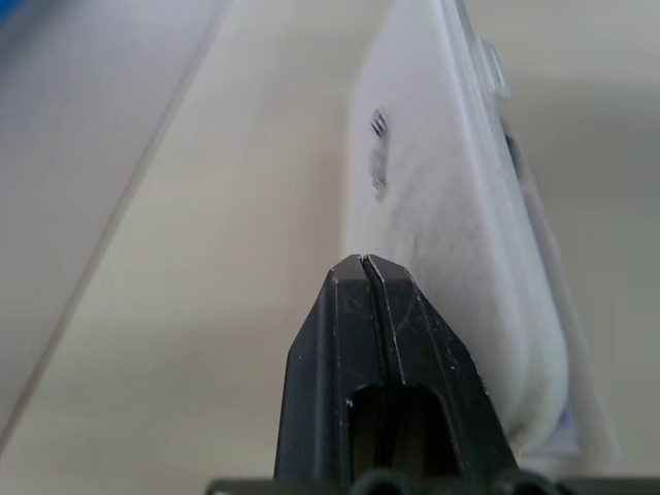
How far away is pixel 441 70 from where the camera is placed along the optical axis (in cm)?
10.8

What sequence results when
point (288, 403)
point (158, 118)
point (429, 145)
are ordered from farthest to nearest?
point (158, 118), point (429, 145), point (288, 403)

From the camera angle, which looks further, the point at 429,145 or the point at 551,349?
the point at 429,145

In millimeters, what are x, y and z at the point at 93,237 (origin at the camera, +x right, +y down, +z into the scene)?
(-118, -6, 203)

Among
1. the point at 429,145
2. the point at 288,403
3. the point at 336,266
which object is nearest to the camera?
the point at 288,403

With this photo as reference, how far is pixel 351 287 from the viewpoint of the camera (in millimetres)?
74

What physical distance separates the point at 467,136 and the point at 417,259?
31mm

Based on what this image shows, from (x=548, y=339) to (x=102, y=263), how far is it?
19.3 centimetres

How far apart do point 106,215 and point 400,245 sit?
17.0 cm

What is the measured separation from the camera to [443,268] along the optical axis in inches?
3.52

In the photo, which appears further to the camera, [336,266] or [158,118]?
[158,118]

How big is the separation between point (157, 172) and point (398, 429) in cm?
20.9

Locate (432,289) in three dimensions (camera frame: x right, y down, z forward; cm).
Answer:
(2.3, 0.9, 9.2)

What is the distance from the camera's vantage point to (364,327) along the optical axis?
0.066m

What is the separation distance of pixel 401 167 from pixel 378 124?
0.112 ft

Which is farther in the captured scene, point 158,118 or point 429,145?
point 158,118

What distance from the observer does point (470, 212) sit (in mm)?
84

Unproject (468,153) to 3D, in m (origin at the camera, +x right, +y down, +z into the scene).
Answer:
(0.030, -0.021, 0.088)

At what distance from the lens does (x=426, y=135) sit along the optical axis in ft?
0.355

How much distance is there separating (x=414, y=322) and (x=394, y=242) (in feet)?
0.164

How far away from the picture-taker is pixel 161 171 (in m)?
0.228

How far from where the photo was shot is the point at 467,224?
84 millimetres

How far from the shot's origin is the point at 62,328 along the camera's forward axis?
17.6cm
